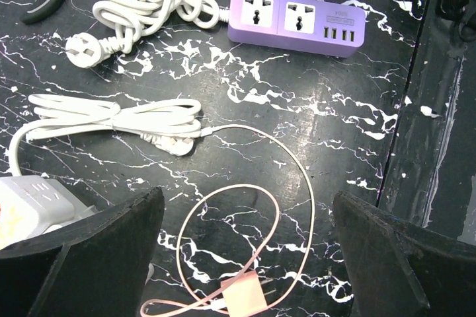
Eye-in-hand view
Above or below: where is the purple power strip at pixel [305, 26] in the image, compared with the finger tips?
above
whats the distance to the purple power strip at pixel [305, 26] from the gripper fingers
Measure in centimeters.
25.3
